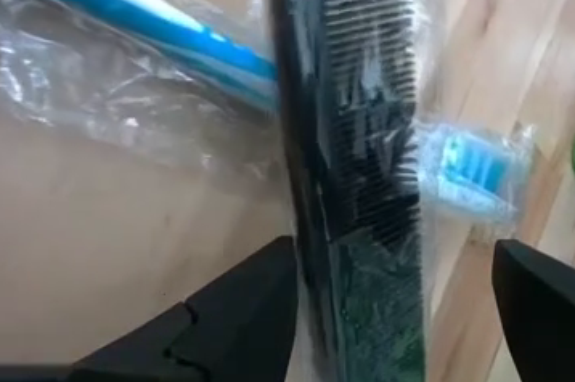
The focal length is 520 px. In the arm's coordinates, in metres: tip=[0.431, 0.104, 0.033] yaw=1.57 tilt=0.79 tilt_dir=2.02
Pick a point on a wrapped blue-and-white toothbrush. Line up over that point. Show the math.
Wrapped blue-and-white toothbrush: pixel (79, 0)
Spot straight below the gripper: (403, 270)
Gap right in the image: about -0.060 m
Gap up in the image: about 0.046 m
Image right, in the arm's axes = (cos(yaw), sin(yaw)) = (cos(1.57), sin(1.57)) = (0.001, 1.000)
Image up, in the arm's axes = (-sin(yaw), cos(yaw)) = (-1.000, 0.001)
Move = gap right * image right + gap up * image up = -0.060 * (0.001, 1.000) + 0.046 * (-1.000, 0.001) = (-0.046, -0.060) m
Goal = tip + move = (0.431, 0.104) + (-0.046, -0.060) = (0.385, 0.044) m
Distance to move = sqrt((-0.046)^2 + (-0.060)^2) = 0.076 m
Lined up before the move (within 0.02 m)? 0.076 >= 0.02, so no
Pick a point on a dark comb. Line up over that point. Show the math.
Dark comb: pixel (352, 177)
Spot straight below the gripper: (403, 270)
Gap right in the image: about -0.018 m
Gap up in the image: about 0.020 m
Image right, in the arm's axes = (cos(yaw), sin(yaw)) = (cos(1.57), sin(1.57)) = (0.001, 1.000)
Image up, in the arm's axes = (-sin(yaw), cos(yaw)) = (-1.000, 0.001)
Move = gap right * image right + gap up * image up = -0.018 * (0.001, 1.000) + 0.020 * (-1.000, 0.001) = (-0.020, -0.018) m
Goal = tip + move = (0.431, 0.104) + (-0.020, -0.018) = (0.411, 0.086) m
Distance to move = sqrt((-0.020)^2 + (-0.018)^2) = 0.027 m
Lined up before the move (within 0.02 m)? 0.027 >= 0.02, so no
